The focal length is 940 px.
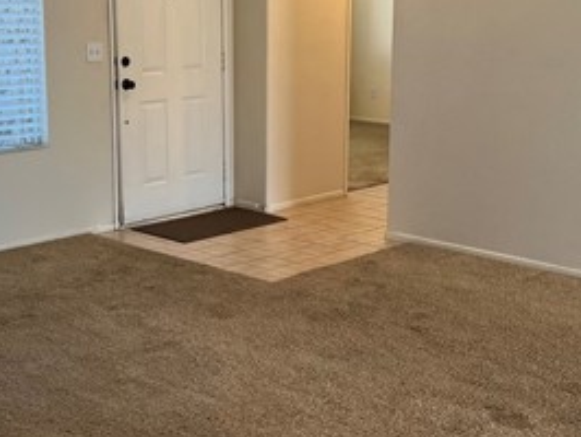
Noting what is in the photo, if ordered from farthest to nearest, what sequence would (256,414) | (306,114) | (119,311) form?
(306,114) → (119,311) → (256,414)

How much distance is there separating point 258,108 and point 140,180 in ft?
3.13

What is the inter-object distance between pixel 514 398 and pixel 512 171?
1.91m

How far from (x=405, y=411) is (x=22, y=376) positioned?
1.50 meters

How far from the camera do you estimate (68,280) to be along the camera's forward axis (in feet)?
16.3

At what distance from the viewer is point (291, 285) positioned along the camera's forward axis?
4.90m

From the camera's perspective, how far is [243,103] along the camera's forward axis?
6.53 metres

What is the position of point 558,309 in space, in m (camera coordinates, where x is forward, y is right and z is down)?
(4.51, 1.28, 0.43)

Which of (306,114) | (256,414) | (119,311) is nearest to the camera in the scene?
(256,414)

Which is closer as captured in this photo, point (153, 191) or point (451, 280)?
point (451, 280)

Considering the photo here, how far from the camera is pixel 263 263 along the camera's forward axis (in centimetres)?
530

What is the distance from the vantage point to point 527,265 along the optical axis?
5183 millimetres

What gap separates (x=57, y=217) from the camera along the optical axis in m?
5.78

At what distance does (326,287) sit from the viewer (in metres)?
4.85

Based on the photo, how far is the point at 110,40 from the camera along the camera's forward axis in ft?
19.0

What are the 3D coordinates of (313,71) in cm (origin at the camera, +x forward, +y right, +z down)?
(666, 16, -106)

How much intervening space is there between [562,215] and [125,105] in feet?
9.06

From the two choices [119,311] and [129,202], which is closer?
[119,311]

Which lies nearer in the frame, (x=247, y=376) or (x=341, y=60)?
(x=247, y=376)

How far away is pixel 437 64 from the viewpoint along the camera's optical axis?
5347 mm

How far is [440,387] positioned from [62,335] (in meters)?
1.67

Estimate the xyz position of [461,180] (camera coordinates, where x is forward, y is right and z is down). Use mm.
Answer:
(5375, 985, -222)

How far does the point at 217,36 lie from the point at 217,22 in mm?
89
